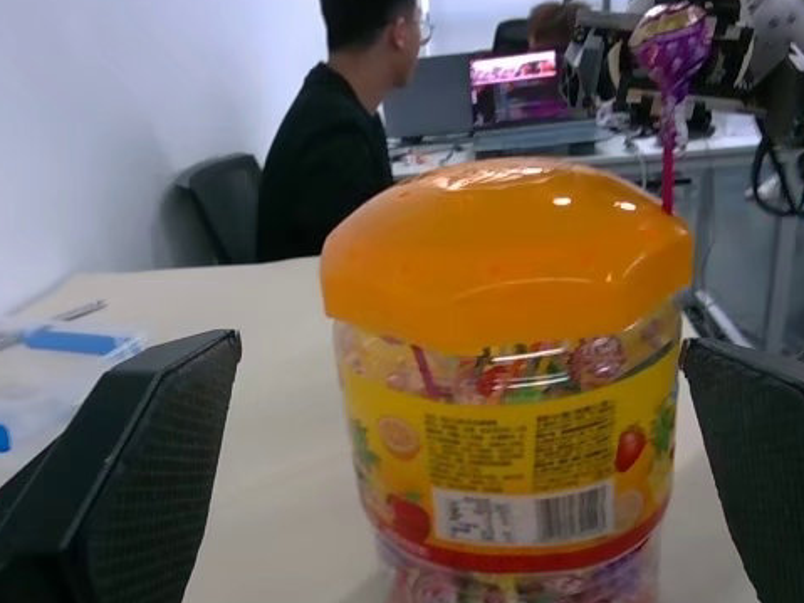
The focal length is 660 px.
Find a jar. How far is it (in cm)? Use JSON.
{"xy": [499, 293], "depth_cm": 18.4}
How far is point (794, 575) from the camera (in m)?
0.071
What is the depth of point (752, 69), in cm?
29.7
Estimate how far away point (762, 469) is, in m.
0.079
